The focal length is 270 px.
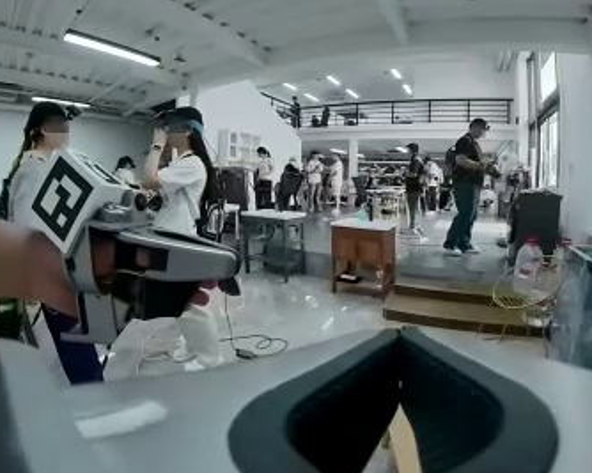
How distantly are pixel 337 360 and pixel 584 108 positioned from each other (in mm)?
3431

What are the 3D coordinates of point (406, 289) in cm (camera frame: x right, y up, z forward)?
(103.4, -54.5, 245.4)

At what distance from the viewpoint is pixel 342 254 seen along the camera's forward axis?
9.148 ft

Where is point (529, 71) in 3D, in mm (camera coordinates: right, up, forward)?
(4184, 3155, 3149)

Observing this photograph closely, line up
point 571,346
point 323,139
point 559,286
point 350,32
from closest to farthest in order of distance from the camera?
point 571,346
point 559,286
point 350,32
point 323,139

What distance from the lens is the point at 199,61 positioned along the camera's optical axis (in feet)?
11.99

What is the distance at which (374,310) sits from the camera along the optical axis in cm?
246.4

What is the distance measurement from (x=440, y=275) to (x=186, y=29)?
378.7cm

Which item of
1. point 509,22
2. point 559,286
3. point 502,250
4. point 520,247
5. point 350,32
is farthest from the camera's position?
point 502,250

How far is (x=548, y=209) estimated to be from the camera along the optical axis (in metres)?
1.92

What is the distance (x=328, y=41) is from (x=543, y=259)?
10.650 feet

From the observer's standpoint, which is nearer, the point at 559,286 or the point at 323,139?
the point at 559,286

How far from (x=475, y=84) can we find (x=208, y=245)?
18.052 ft

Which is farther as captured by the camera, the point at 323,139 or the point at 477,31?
the point at 323,139

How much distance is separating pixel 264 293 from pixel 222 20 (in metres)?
2.96

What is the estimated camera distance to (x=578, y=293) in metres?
1.00

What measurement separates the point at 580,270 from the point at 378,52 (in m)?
2.77

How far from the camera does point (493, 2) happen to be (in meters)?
1.32

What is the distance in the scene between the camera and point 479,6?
4.734ft

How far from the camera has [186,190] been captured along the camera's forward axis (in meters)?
1.55

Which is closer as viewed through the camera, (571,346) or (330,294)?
(571,346)

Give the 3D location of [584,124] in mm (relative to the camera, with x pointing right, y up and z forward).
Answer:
(2869, 1119, 1527)

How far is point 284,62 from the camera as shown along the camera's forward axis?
3.08 metres
